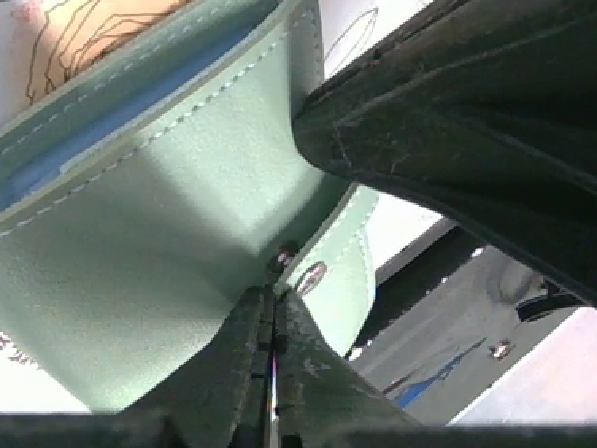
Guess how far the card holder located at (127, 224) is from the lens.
0.116 metres

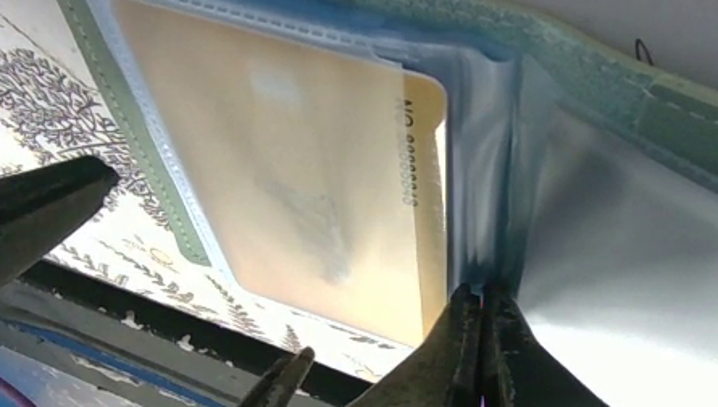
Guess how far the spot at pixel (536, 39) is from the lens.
0.091 metres

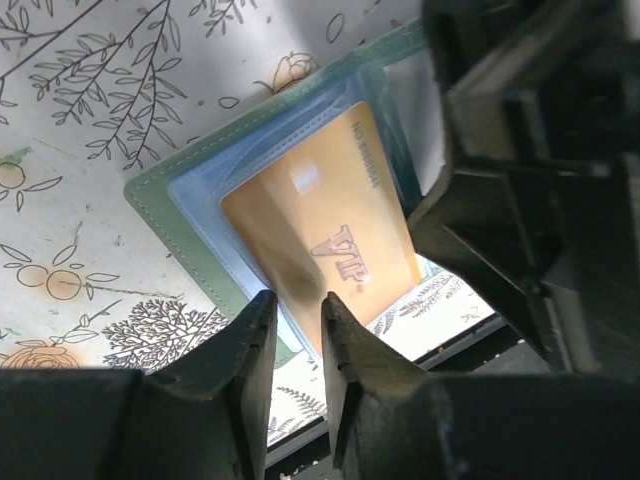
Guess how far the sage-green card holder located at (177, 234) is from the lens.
0.149 metres

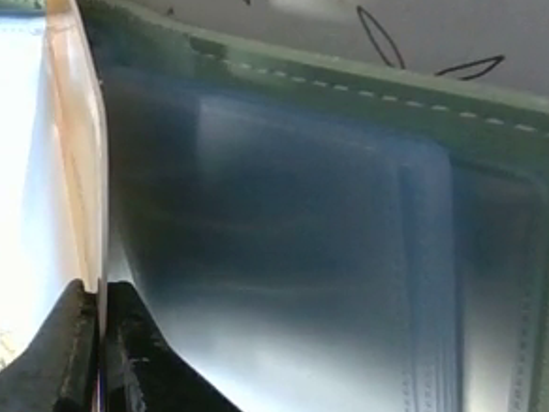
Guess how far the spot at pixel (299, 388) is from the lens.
0.149 metres

